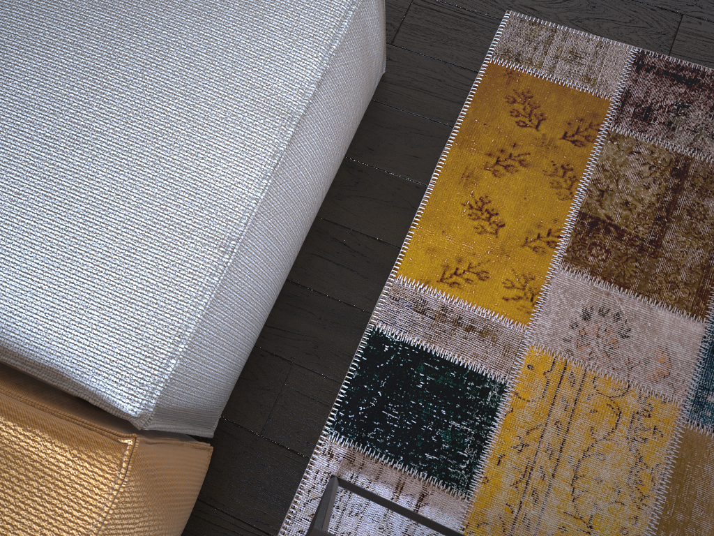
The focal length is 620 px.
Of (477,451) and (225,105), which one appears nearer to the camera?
(225,105)

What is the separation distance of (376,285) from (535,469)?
45 cm

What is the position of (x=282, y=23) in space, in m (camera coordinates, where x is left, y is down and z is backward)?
(0.12, -0.41, -1.02)

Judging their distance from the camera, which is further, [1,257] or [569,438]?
[569,438]

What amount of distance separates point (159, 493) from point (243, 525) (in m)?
0.28

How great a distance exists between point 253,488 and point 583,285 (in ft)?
2.43

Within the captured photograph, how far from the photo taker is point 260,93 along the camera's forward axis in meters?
0.99

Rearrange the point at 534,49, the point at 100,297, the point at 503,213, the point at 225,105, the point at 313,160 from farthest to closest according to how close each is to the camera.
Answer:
the point at 534,49 → the point at 503,213 → the point at 313,160 → the point at 225,105 → the point at 100,297

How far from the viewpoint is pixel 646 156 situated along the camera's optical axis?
50.5 inches

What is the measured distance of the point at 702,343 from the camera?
3.81 feet

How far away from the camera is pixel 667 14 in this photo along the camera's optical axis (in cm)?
139

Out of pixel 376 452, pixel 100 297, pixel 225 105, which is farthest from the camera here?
pixel 376 452

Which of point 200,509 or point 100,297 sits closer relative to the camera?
point 100,297

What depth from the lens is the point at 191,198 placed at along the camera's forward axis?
936mm

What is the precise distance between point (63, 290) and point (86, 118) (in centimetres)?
27

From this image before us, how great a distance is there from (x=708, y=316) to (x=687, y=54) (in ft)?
1.95

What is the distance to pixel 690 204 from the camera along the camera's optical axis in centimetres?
124

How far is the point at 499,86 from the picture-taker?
1357 mm

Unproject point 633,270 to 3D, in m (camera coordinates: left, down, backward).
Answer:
(-0.54, 0.00, -1.21)

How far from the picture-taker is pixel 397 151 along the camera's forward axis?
1338 millimetres

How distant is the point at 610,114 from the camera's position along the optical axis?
1317mm

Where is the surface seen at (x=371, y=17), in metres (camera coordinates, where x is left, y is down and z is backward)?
(-0.03, -0.46, -1.12)

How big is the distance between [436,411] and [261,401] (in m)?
0.34
